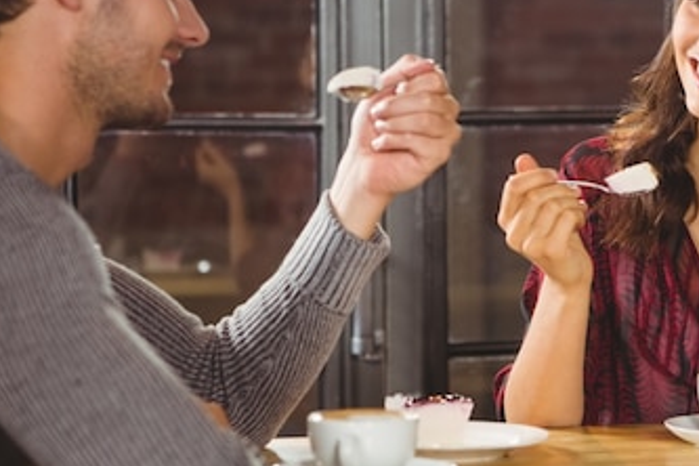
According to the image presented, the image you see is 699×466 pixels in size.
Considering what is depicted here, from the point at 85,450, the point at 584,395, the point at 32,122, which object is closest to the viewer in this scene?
the point at 85,450

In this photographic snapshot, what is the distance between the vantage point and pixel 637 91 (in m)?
2.46

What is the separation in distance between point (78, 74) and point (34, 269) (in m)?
0.33

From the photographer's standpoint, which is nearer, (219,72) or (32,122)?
(32,122)

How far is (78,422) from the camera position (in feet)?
4.20

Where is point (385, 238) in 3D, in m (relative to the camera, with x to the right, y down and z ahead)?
(0.04, 0.01, 1.96)

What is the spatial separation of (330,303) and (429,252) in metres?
0.96

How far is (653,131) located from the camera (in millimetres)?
2343

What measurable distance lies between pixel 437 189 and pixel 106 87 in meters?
1.30

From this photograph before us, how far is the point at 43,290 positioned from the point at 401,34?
1.60 meters

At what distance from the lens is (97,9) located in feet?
5.25

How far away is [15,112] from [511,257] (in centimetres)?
148

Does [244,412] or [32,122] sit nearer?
[32,122]

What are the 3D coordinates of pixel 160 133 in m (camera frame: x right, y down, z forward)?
(-0.32, -0.17, 2.85)

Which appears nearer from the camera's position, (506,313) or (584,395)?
(584,395)

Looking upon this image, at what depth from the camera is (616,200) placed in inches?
90.2

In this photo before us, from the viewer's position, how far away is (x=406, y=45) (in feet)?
9.26

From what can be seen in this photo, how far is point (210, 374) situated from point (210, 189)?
983 millimetres

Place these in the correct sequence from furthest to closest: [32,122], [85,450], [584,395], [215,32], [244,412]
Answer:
[215,32]
[584,395]
[244,412]
[32,122]
[85,450]

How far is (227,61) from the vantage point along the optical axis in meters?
2.87

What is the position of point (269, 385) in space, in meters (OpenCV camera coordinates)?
(-0.09, 0.17, 1.90)

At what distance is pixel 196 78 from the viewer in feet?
9.41

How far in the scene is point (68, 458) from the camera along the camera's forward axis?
1.28 m
